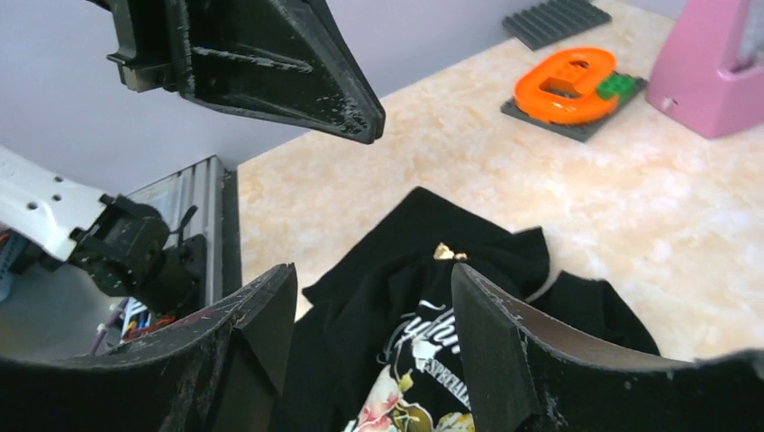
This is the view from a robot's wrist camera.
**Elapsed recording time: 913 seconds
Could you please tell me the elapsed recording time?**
913 seconds

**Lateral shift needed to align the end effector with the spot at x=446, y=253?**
right: 68 mm

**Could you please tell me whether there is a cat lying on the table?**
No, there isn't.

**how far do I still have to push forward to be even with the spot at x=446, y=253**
~143 mm

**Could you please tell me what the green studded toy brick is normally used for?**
Building toy models

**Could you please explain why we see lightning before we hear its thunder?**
Light travels much faster through air than sound does.

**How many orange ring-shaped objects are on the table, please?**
One

